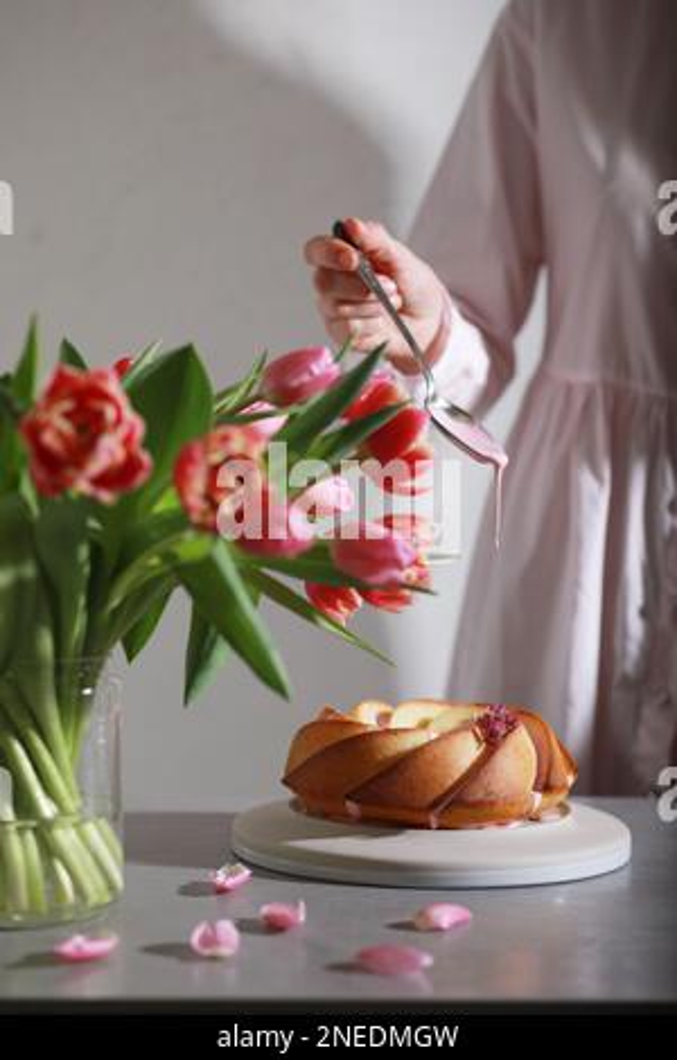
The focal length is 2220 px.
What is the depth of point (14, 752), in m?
1.424
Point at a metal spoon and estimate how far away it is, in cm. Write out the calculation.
Position in the image: (434, 402)
Edge pixels: (335, 224), (497, 470)
Apparent span = √((497 - 335)² + (470 - 224)²) = 295 px
True span ≈ 23.7 cm
Depth = focal length × true span / apparent span = 2220 × 23.7 / 295 = 178.4 cm
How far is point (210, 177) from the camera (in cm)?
266.6
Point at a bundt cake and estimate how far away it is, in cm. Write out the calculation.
Position in the image: (429, 765)
Edge pixels: (287, 763), (574, 765)
Apparent span = √((574 - 287)² + (765 - 763)²) = 287 px
True span ≈ 20.6 cm
Depth = focal length × true span / apparent span = 2220 × 20.6 / 287 = 159.3 cm
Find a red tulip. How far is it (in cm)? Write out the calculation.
Position in the image: (86, 436)
Edge pixels: (59, 366), (111, 501)
Apparent span = √((111 - 59)² + (501 - 366)²) = 145 px
True span ≈ 8.3 cm
Depth = focal length × true span / apparent span = 2220 × 8.3 / 145 = 127.1 cm
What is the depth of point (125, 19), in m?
2.652
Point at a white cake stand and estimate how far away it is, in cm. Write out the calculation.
Position in the image: (432, 849)
Edge pixels: (233, 844), (626, 853)
Apparent span = √((626 - 233)² + (853 - 844)²) = 393 px
True span ≈ 27.9 cm
Depth = focal length × true span / apparent span = 2220 × 27.9 / 393 = 157.6 cm
